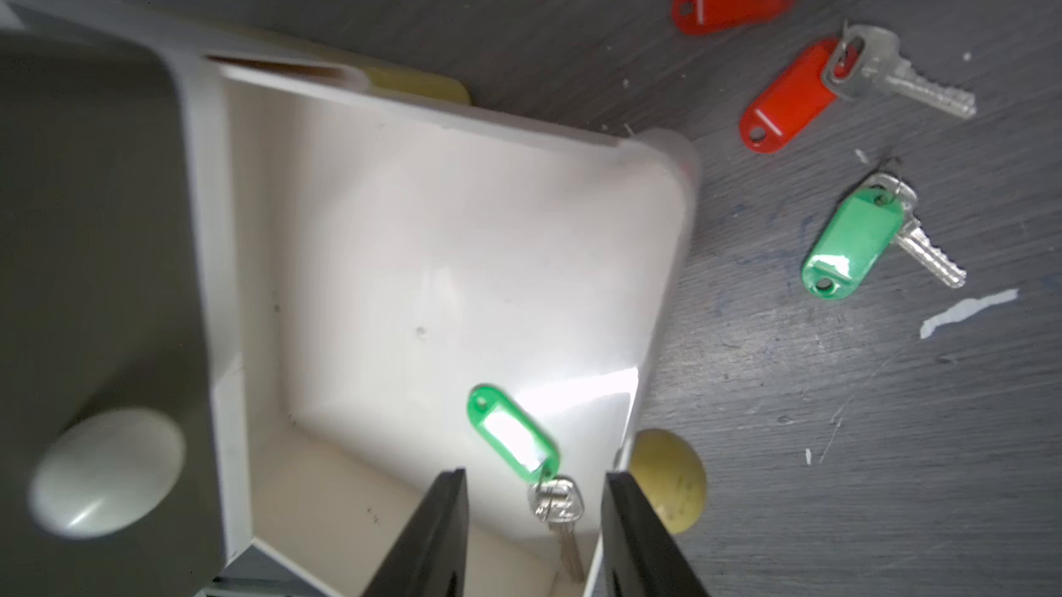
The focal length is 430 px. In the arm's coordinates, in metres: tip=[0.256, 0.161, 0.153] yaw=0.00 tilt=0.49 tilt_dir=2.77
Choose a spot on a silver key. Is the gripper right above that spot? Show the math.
Silver key: pixel (880, 70)
Spot straight below the gripper: (634, 344)
Error right in the picture ≈ 0.068 m
Error up in the picture ≈ 0.090 m
Picture right, in the arm's axes = (cos(yaw), sin(yaw)) = (cos(0.00), sin(0.00)) = (1.000, 0.000)
Picture up, in the arm's axes = (-sin(yaw), cos(yaw)) = (0.000, 1.000)
Move = error right × picture right + error up × picture up = 0.068 × (1.000, 0.000) + 0.090 × (0.000, 1.000) = (0.068, 0.090) m
New position = tip + move = (0.256, 0.161) + (0.068, 0.090) = (0.324, 0.251) m
Length of the move = √(0.068² + 0.090²) = 0.113 m
Lined up (within 0.02 m)? 0.113 ≥ 0.02, so no
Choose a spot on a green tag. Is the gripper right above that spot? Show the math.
Green tag: pixel (502, 423)
Spot straight below the gripper: (634, 344)
Error right in the picture ≈ -0.053 m
Error up in the picture ≈ -0.044 m
Picture right, in the arm's axes = (cos(yaw), sin(yaw)) = (cos(0.00), sin(0.00)) = (1.000, 0.000)
Picture up, in the arm's axes = (-sin(yaw), cos(yaw)) = (0.000, 1.000)
Move = error right × picture right + error up × picture up = -0.053 × (1.000, 0.000) + (-0.044) × (0.000, 1.000) = (-0.053, -0.044) m
New position = tip + move = (0.256, 0.161) + (-0.053, -0.044) = (0.203, 0.117) m
Length of the move = √((-0.053)² + (-0.044)²) = 0.069 m
Lined up (within 0.02 m)? 0.069 ≥ 0.02, so no
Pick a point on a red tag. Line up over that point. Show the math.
Red tag: pixel (714, 4)
Spot straight below the gripper: (634, 344)
Error right in the picture ≈ 0.007 m
Error up in the picture ≈ 0.115 m
Picture right, in the arm's axes = (cos(yaw), sin(yaw)) = (cos(0.00), sin(0.00)) = (1.000, 0.000)
Picture up, in the arm's axes = (-sin(yaw), cos(yaw)) = (0.000, 1.000)
Move = error right × picture right + error up × picture up = 0.007 × (1.000, 0.000) + 0.115 × (0.000, 1.000) = (0.007, 0.115) m
New position = tip + move = (0.256, 0.161) + (0.007, 0.115) = (0.263, 0.276) m
Length of the move = √(0.007² + 0.115²) = 0.115 m
Lined up to begin with (within 0.02 m)? 0.115 ≥ 0.02, so no
